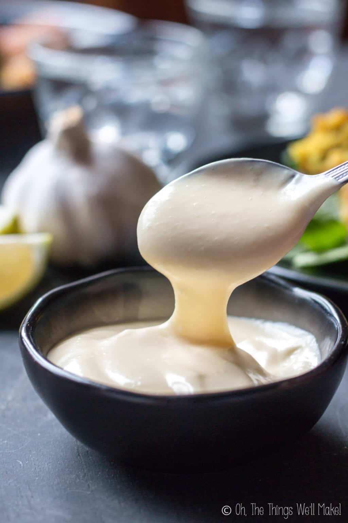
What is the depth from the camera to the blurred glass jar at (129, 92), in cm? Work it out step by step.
Edge pixels: (36, 98), (205, 98)
Real size across the line of sight ≈ 6.9 cm
Size in the image = 205 − 36 = 169 px
Focal length ≈ 1230 px
Depth = focal length × real size / size in the image = 1230 × 6.9 / 169 = 50.2 cm
